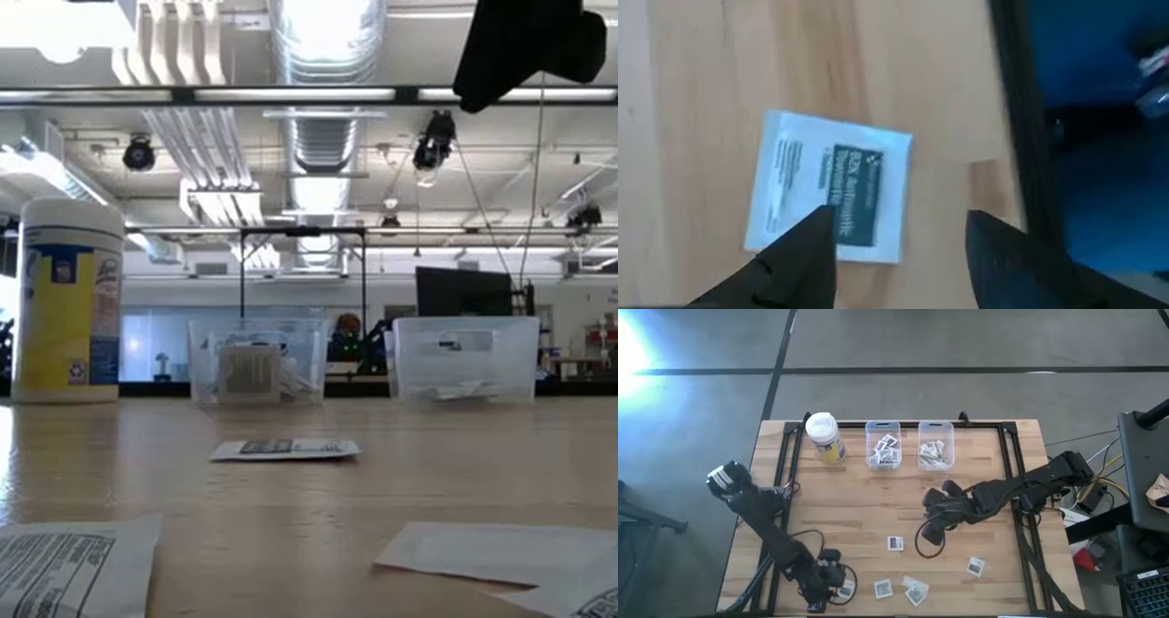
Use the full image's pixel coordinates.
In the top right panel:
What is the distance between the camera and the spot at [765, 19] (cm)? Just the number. 15.7
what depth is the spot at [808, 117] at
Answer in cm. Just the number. 15.7
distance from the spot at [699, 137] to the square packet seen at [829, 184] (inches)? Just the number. 1.9
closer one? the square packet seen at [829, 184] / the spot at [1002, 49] square packet seen at [829, 184]
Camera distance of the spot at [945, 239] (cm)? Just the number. 17.2
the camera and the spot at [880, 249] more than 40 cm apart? Nope.
